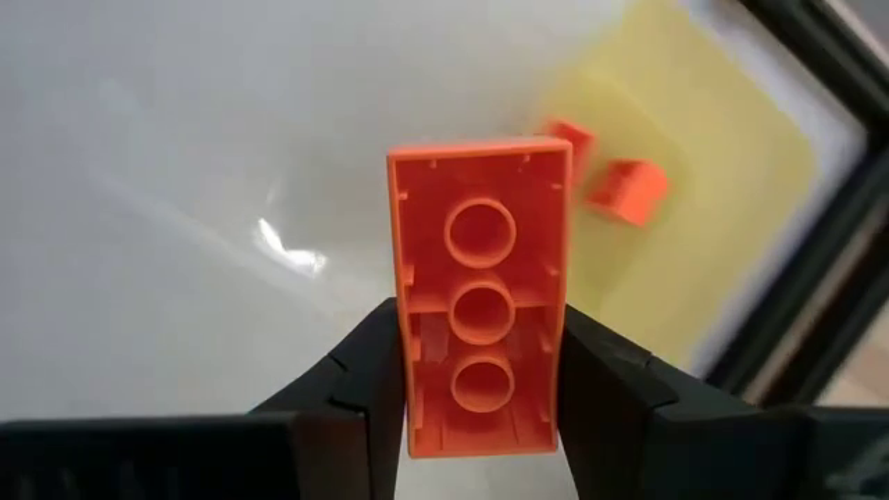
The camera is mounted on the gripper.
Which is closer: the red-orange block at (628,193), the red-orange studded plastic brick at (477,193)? red-orange studded plastic brick
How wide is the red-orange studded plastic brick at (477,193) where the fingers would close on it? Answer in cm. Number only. 3.0
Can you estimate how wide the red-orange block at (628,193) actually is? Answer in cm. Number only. 3.2
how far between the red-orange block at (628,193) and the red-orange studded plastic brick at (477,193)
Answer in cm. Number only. 17.8
